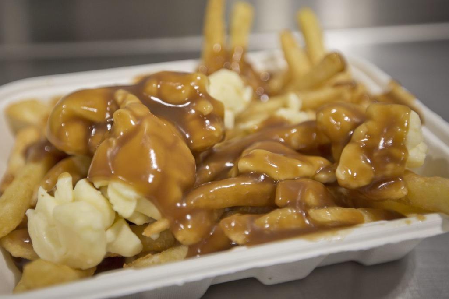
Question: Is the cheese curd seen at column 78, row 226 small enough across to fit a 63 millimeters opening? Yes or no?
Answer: Yes

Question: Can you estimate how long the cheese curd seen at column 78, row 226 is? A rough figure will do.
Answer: Somewhere around 40 millimeters.

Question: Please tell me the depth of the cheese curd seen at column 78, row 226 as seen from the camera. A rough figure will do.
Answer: It's 226 millimeters away.

